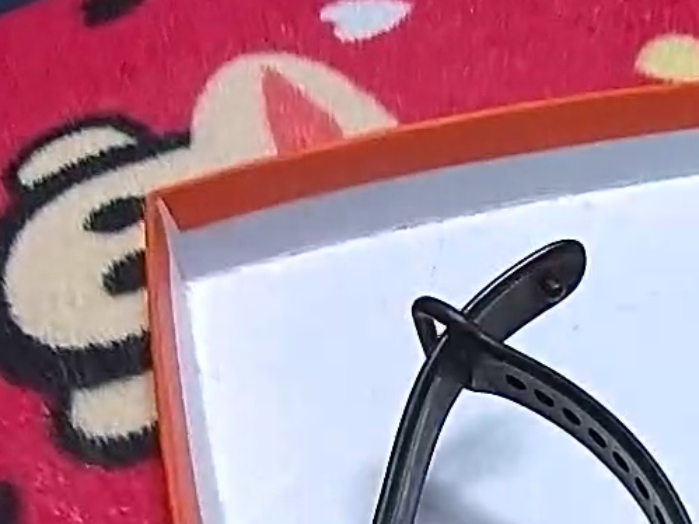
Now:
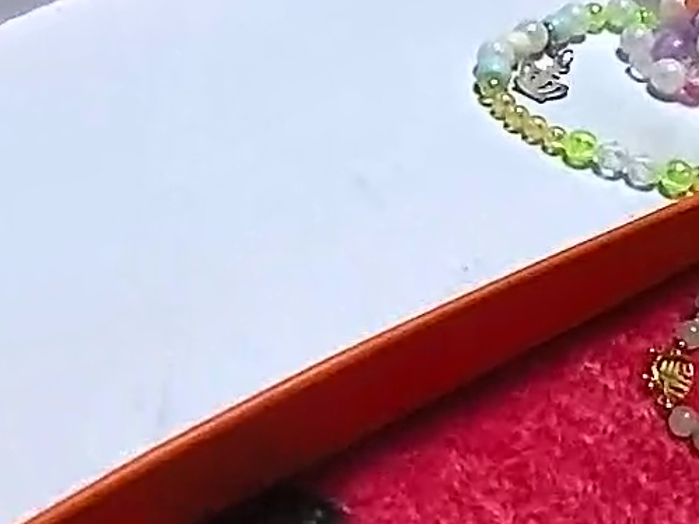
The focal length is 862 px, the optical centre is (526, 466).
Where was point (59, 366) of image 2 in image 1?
out of view
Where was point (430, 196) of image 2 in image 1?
out of view
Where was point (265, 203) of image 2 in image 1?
out of view
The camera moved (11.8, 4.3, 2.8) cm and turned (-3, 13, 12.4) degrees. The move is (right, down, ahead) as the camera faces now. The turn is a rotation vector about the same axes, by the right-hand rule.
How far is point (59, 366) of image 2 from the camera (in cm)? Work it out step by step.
Match in image 1: out of view, so can't triangulate
Depth ≈ 15.1 cm
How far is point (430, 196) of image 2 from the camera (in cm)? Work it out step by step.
Match in image 1: out of view, so can't triangulate
Depth ≈ 18.4 cm
